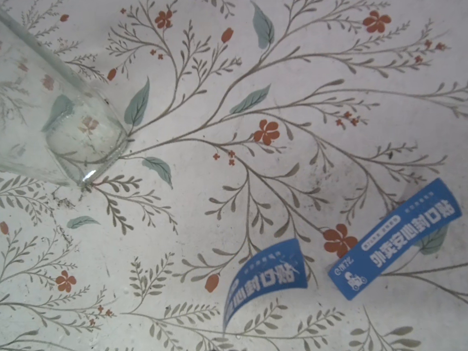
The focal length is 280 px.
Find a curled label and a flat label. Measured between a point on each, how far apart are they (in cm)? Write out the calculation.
Curled label: at (267, 270), depth ~ 16.7 cm
Flat label: at (395, 238), depth ~ 15.8 cm
Gap in the image plane ~ 7.4 cm
Depth gap = 16.7 - 15.8 = 0.9 cm
Straight-line distance = sqrt(gap in the image plane**2 + depth gap**2) = sqrt(7.4**2 + 0.9**2) = 7.5 cm
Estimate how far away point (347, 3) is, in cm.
17.4
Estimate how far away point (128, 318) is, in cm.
18.0
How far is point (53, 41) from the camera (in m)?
0.209
